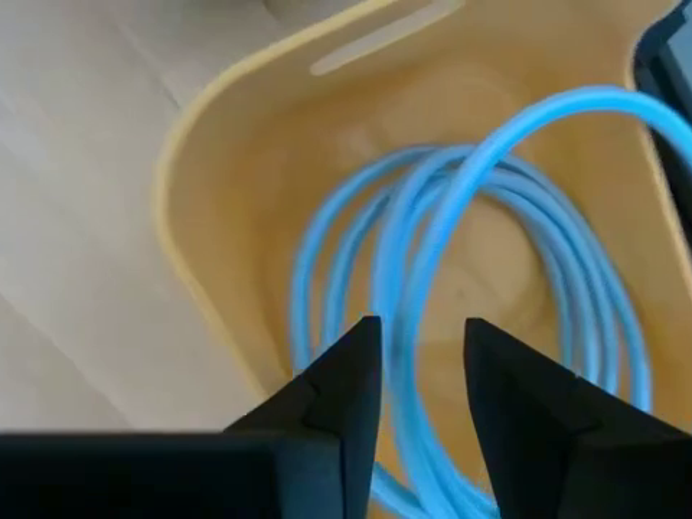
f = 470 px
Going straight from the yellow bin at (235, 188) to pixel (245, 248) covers 2.3 centimeters.
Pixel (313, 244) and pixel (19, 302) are 11.1 centimeters apart.
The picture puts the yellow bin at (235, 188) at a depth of 17.7 centimeters.
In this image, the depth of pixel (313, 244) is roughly 17.7 centimeters.
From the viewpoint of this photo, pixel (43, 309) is 18.4 centimeters away.
